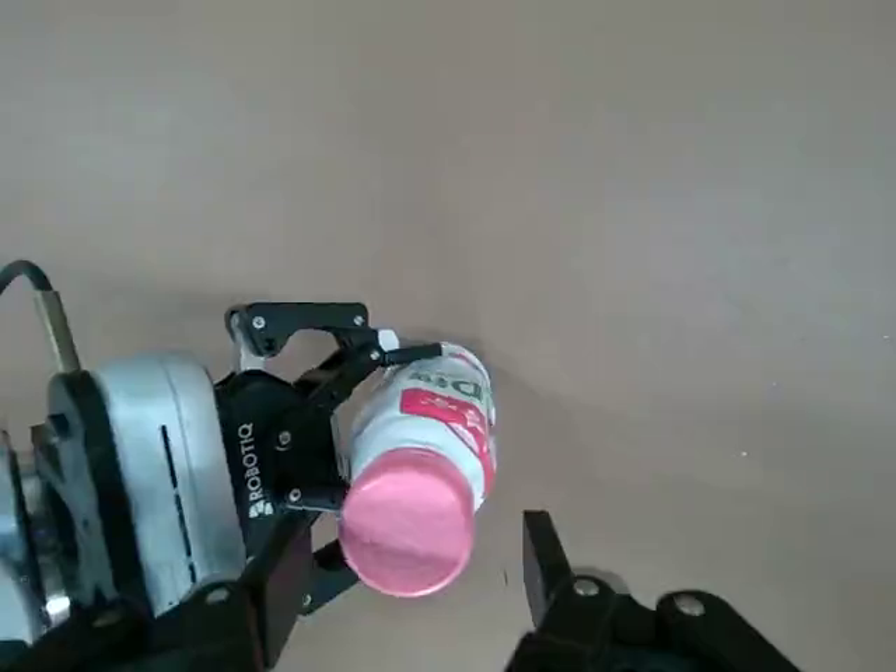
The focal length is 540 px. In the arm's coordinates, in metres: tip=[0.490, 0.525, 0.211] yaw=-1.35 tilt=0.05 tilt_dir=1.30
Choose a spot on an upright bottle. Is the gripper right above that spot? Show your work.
Upright bottle: pixel (422, 448)
Where the gripper would land: (420, 528)
Offset right in the picture ≈ -0.001 m
Offset up in the picture ≈ 0.018 m
Picture right, in the arm's axes = (cos(yaw), sin(yaw)) = (cos(-1.35), sin(-1.35)) = (0.219, -0.976)
Picture up, in the arm's axes = (-sin(yaw), cos(yaw)) = (0.976, 0.219)
Move = offset right * picture right + offset up * picture up = -0.001 * (0.219, -0.976) + 0.018 * (0.976, 0.219) = (0.017, 0.005) m
Target = tip + move = (0.490, 0.525) + (0.017, 0.005) = (0.507, 0.530) m
Distance to move = sqrt(0.017^2 + 0.005^2) = 0.018 m
Lined up (within 0.02 m)? 0.018 < 0.02, so yes
